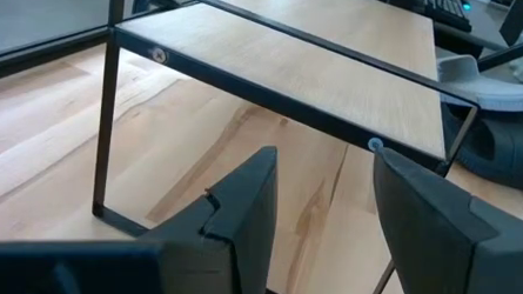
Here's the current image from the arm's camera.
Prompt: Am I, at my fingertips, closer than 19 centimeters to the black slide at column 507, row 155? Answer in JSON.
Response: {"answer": false}

